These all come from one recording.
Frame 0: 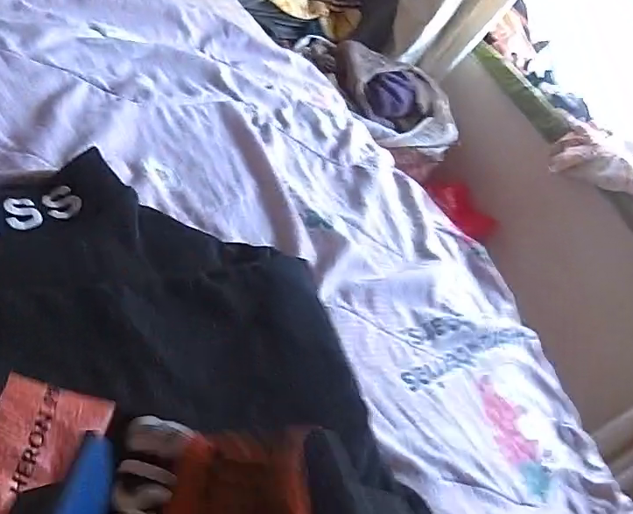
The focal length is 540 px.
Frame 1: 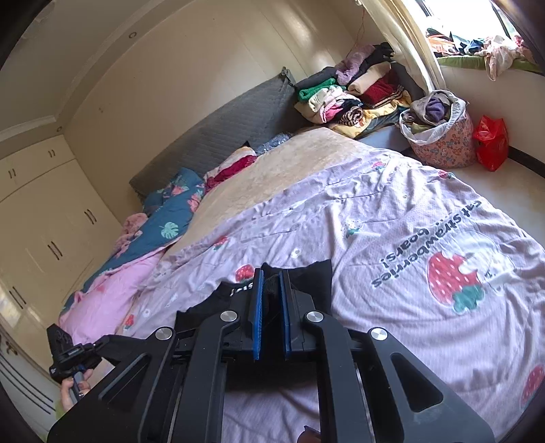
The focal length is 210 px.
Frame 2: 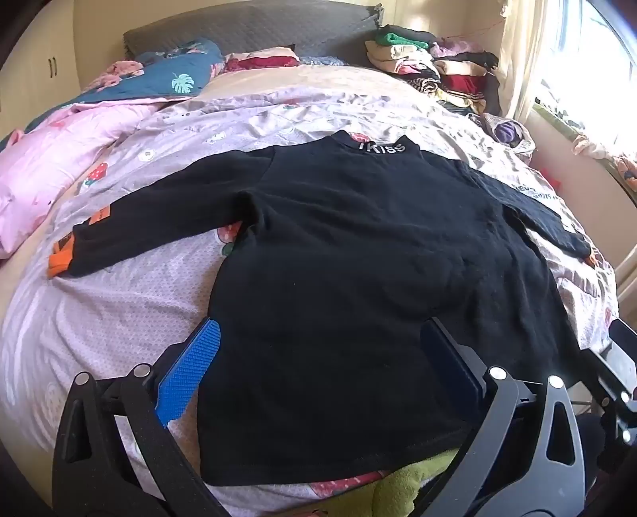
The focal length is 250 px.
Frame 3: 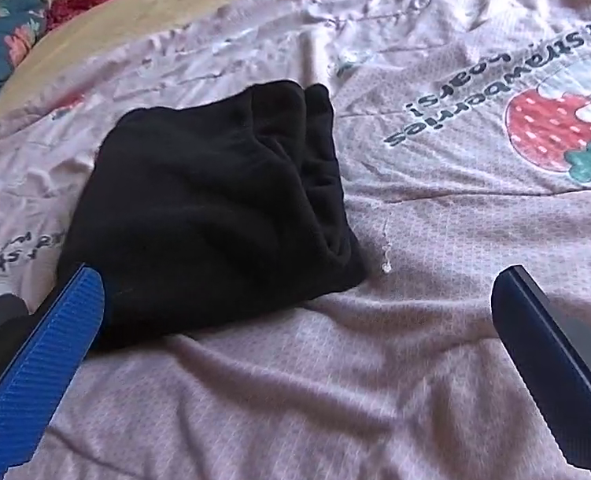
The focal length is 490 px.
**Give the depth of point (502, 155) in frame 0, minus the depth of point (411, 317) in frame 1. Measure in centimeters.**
150.5

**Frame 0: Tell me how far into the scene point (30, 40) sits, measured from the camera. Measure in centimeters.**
36.8

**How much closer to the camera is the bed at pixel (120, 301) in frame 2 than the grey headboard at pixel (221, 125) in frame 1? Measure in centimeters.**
171.4

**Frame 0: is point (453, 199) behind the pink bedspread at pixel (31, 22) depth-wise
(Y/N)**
Y

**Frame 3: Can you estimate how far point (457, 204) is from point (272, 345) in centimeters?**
14.0

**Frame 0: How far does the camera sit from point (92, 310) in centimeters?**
21.5

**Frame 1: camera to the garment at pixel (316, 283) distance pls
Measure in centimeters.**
34.8

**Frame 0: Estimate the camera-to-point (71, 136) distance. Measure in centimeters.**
30.8

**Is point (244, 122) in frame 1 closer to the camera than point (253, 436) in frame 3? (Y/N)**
N

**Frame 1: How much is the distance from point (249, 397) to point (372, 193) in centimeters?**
52.5

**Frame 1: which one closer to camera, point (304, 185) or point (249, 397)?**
point (249, 397)

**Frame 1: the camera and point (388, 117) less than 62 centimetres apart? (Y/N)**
N

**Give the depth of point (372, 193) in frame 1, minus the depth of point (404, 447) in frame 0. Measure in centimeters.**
19.8

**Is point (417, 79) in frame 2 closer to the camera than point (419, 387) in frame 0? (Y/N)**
N

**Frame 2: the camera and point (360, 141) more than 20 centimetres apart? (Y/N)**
Y

